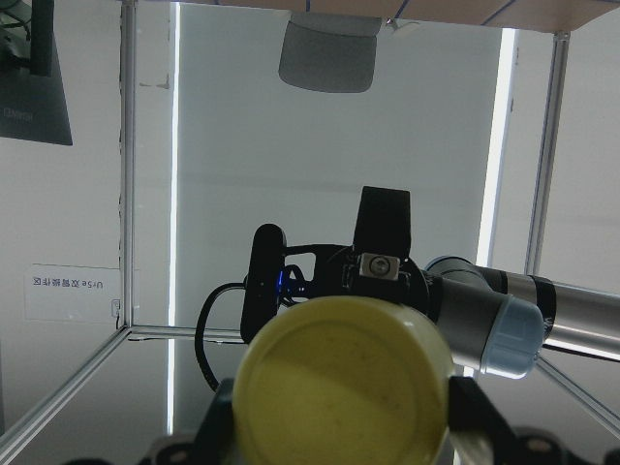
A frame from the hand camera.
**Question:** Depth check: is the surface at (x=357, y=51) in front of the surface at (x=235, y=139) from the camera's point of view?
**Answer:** yep

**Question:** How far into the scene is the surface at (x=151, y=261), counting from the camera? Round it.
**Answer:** Depth: 2.5 m.

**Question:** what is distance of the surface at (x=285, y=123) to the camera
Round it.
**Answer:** 2.4 m or so.

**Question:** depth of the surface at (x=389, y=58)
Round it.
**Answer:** Looks like 2.3 m.

